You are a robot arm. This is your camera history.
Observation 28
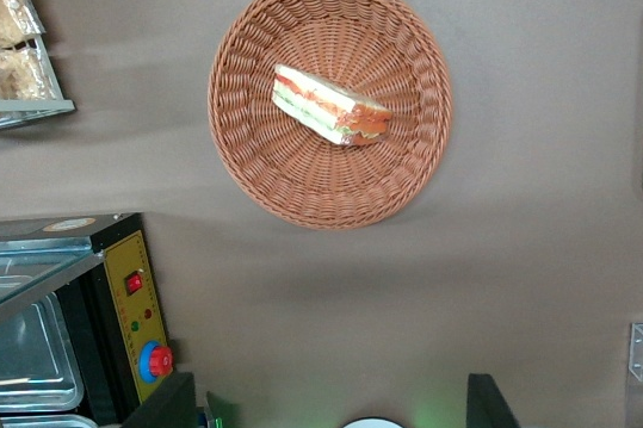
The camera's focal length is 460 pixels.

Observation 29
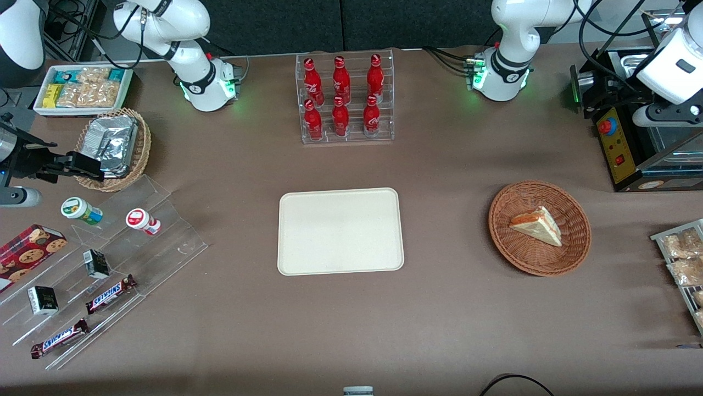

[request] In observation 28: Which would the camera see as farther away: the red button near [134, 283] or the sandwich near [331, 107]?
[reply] The red button is the farther one.
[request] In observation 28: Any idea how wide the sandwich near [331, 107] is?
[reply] My estimate is 0.054 m.
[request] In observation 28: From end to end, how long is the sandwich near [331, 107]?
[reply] around 0.147 m
